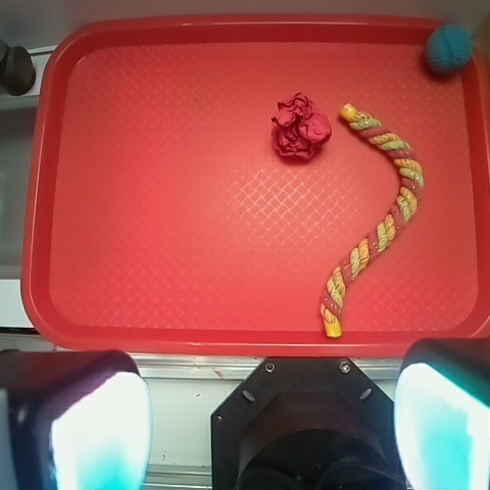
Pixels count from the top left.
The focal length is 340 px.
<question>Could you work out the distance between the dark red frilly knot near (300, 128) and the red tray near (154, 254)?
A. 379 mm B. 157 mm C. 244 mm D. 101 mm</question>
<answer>B. 157 mm</answer>
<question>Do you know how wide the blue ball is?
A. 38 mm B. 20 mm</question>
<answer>A. 38 mm</answer>
